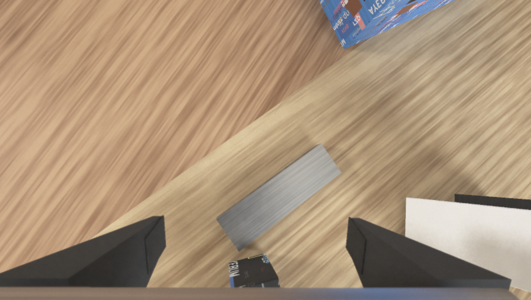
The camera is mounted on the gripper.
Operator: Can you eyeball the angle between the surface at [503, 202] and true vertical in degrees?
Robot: 0
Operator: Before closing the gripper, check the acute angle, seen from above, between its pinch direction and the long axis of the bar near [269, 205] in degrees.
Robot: 36
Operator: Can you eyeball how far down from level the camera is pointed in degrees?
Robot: 79
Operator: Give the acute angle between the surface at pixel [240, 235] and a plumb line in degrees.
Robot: 90
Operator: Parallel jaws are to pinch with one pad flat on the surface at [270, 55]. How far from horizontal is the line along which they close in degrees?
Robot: 90
